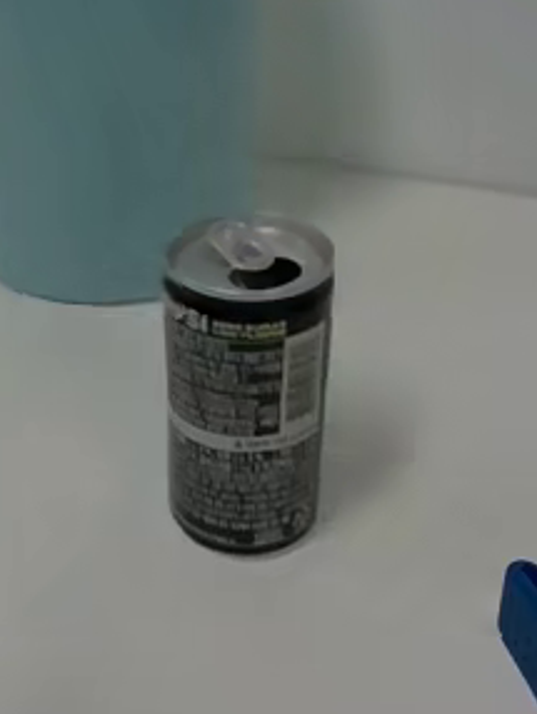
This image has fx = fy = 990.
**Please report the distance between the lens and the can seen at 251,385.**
approximately 0.289 meters

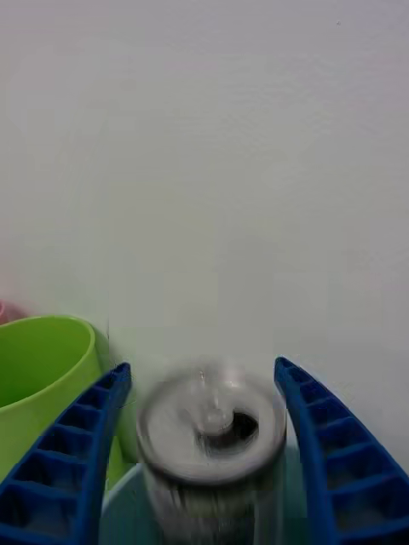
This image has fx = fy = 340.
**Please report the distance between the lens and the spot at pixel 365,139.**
approximately 0.179 meters

